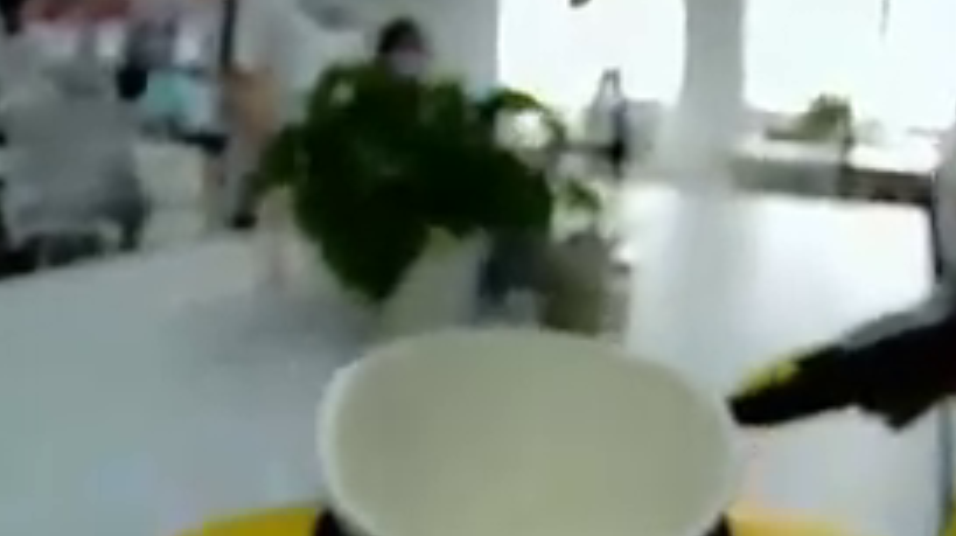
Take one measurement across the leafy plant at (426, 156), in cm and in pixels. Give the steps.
Physical span: about 29.6 cm
Endpoints: (295, 210), (541, 109)
Span in pixels = sqrt((541 - 295)^2 + (210 - 109)^2) = 266 px
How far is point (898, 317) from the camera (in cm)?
30.6
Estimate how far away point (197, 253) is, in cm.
119.9
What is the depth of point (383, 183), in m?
0.738
